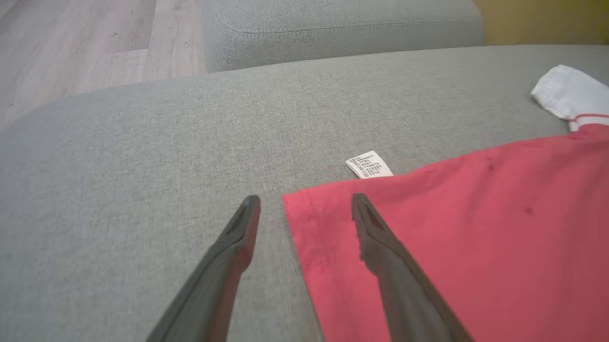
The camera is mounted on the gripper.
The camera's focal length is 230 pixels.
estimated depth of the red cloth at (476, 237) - 5.8 in
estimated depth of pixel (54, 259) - 5.4 in
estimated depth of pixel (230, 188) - 6.4 in
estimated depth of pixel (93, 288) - 5.1 in
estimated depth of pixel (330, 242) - 5.6 in
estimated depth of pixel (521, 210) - 6.2 in
